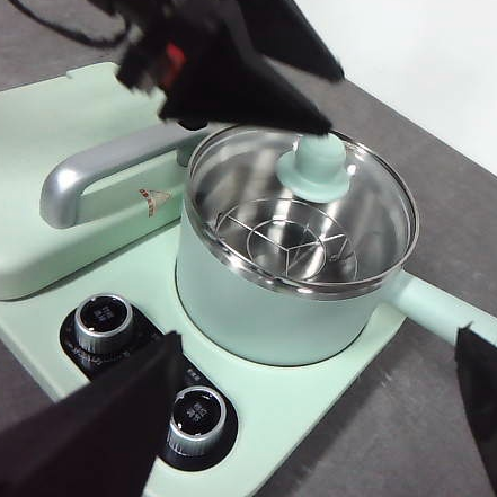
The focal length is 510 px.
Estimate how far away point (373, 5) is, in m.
0.71
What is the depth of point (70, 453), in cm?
7.6
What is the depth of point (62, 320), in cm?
32.3
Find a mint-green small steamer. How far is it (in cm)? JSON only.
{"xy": [299, 227], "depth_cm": 39.8}
